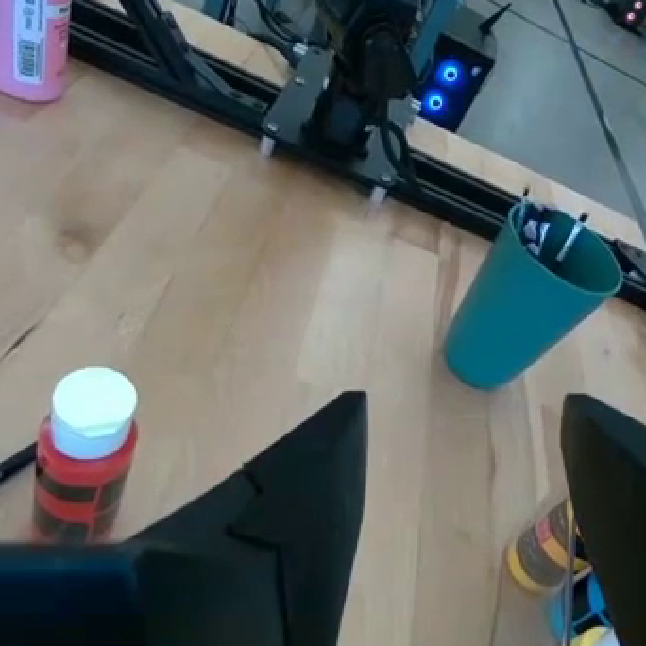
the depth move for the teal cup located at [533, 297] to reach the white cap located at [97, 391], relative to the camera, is closer
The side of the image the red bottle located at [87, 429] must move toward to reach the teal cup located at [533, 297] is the right.
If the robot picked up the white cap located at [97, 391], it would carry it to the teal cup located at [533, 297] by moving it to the right in the frame.
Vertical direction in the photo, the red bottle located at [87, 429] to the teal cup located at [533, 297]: up.
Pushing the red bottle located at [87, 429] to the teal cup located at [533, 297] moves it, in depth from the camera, farther
